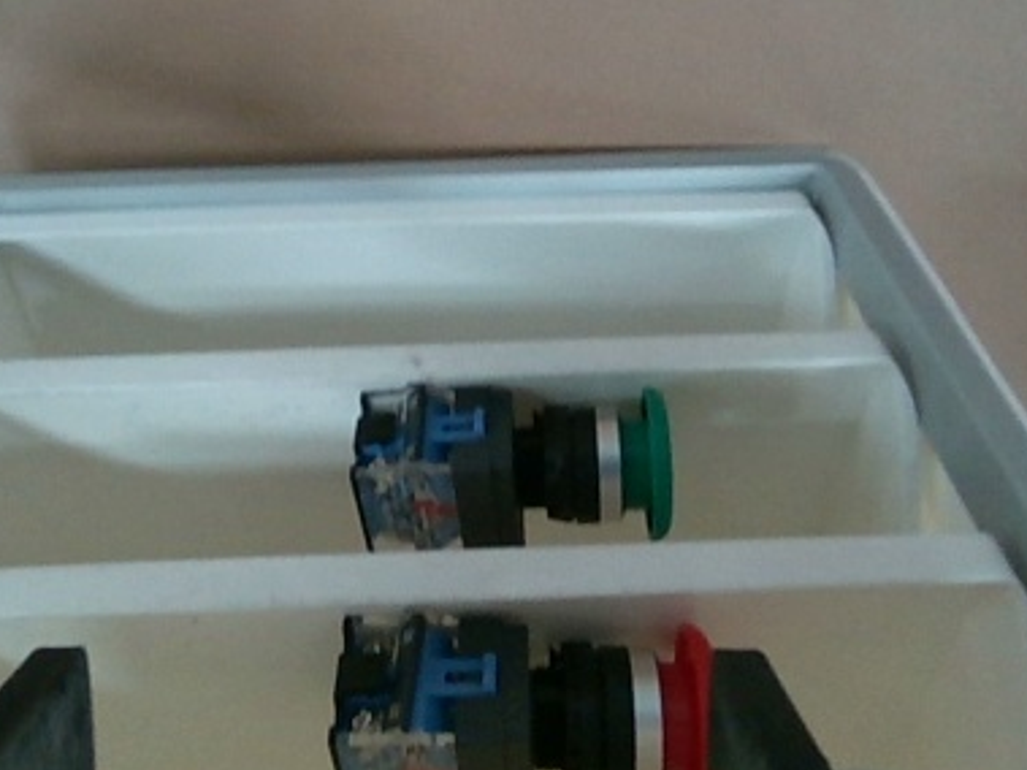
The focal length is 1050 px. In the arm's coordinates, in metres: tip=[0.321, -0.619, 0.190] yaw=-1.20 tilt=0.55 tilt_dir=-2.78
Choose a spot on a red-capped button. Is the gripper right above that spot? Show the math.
Red-capped button: at (524, 711)
Going straight down, the gripper lands at: (400, 709)
Error right in the picture ~ 0.022 m
Error up in the picture ~ -0.041 m
Picture right, in the arm's axes = (cos(yaw), sin(yaw)) = (cos(-1.20), sin(-1.20)) = (0.362, -0.932)
Picture up, in the arm's axes = (-sin(yaw), cos(yaw)) = (0.932, 0.362)
Move = error right * picture right + error up * picture up = 0.022 * (0.362, -0.932) + (-0.041) * (0.932, 0.362) = (-0.030, -0.035) m
Goal = tip + move = (0.321, -0.619) + (-0.030, -0.035) = (0.291, -0.654) m
Distance to move = sqrt((-0.030)**2 + (-0.035)**2) = 0.046 m
Lined up (within 0.02 m)? 0.046 >= 0.02, so no
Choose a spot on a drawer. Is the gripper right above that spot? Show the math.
Drawer: at (402, 185)
Going straight down, the gripper lands at: (400, 709)
Error right in the picture ~ -0.009 m
Error up in the picture ~ -0.013 m, after correcting for the viewing angle (in raw pixels, the point is above the landing spot)
Picture right, in the arm's axes = (cos(yaw), sin(yaw)) = (cos(-1.20), sin(-1.20)) = (0.362, -0.932)
Picture up, in the arm's axes = (-sin(yaw), cos(yaw)) = (0.932, 0.362)
Move = error right * picture right + error up * picture up = -0.009 * (0.362, -0.932) + (-0.013) * (0.932, 0.362) = (-0.015, 0.004) m
Goal = tip + move = (0.321, -0.619) + (-0.015, 0.004) = (0.306, -0.615) m
Distance to move = sqrt((-0.015)**2 + 0.004**2) = 0.016 m
Lined up (within 0.02 m)? 0.016 < 0.02, so yes
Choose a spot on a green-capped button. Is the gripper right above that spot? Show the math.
Green-capped button: at (513, 467)
Going straight down, the gripper lands at: (400, 709)
Error right in the picture ~ 0.021 m
Error up in the picture ~ -0.034 m, after correcting for the viewing angle (in raw pixels, the point is above the landing spot)
Picture right, in the arm's axes = (cos(yaw), sin(yaw)) = (cos(-1.20), sin(-1.20)) = (0.362, -0.932)
Picture up, in the arm's axes = (-sin(yaw), cos(yaw)) = (0.932, 0.362)
Move = error right * picture right + error up * picture up = 0.021 * (0.362, -0.932) + (-0.034) * (0.932, 0.362) = (-0.024, -0.032) m
Goal = tip + move = (0.321, -0.619) + (-0.024, -0.032) = (0.297, -0.651) m
Distance to move = sqrt((-0.024)**2 + (-0.032)**2) = 0.040 m
Lined up (within 0.02 m)? 0.040 >= 0.02, so no
